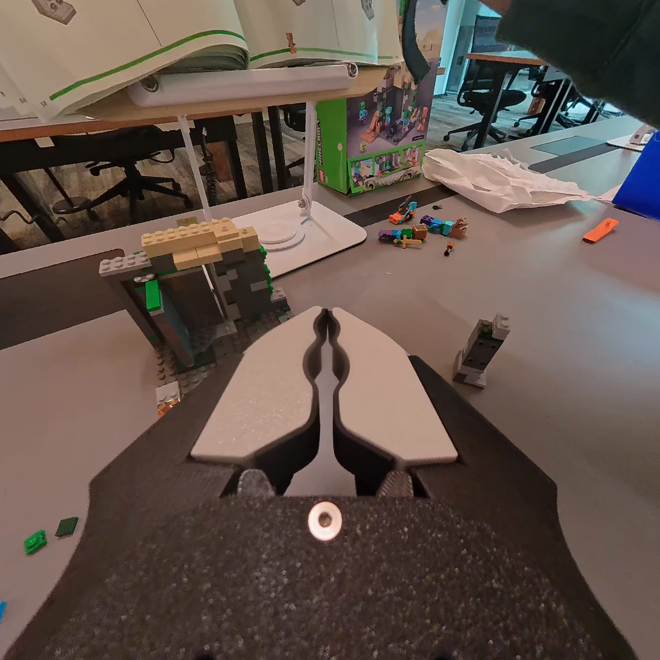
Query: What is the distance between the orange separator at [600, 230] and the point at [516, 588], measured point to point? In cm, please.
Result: 52.4 cm
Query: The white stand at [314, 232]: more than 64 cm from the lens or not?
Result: no
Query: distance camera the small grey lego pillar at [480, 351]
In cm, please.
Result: 19.9 cm
